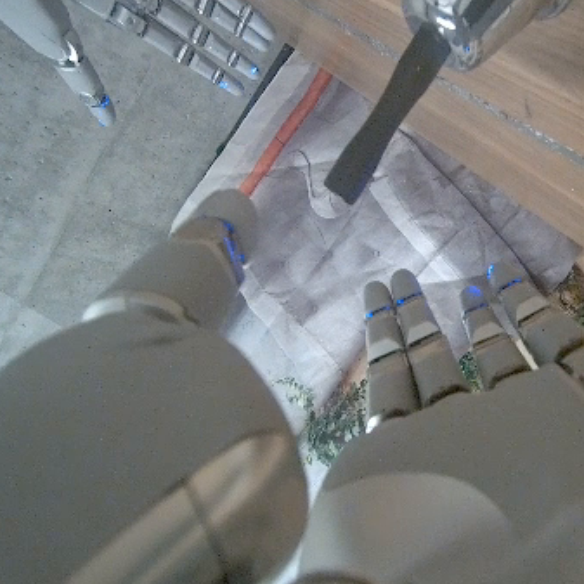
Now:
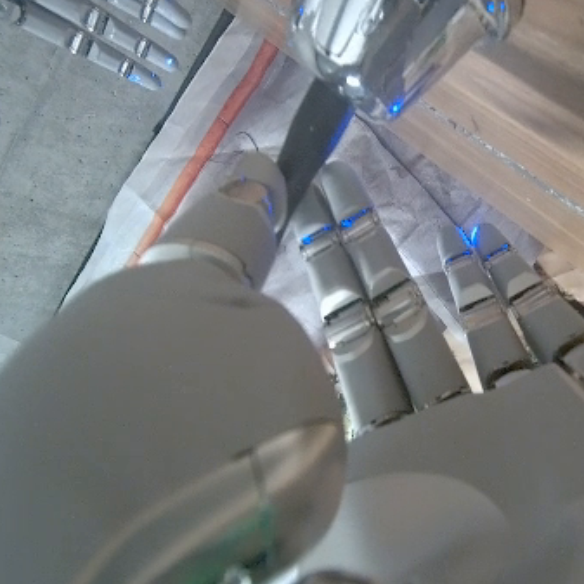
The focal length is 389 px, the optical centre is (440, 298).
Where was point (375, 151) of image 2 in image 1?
[418, 164]
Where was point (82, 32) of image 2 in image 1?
[187, 44]
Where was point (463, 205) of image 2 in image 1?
[502, 212]
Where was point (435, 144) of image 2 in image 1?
[480, 148]
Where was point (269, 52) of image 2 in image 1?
[323, 79]
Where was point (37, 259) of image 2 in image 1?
[108, 264]
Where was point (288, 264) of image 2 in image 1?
[333, 269]
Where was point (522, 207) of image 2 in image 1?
[564, 202]
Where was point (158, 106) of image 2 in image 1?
[222, 128]
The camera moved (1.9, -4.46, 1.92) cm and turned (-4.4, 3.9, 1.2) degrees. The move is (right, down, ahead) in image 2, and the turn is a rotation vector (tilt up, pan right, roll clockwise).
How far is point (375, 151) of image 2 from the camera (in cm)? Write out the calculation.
In image 1: (418, 164)
Lens distortion: small, but non-square pixels can throw off triangulation
Estimated depth ≈ 63.3 cm
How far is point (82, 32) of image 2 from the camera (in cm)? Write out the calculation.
In image 1: (187, 44)
Lens distortion: small, but non-square pixels can throw off triangulation
Estimated depth ≈ 29.5 cm
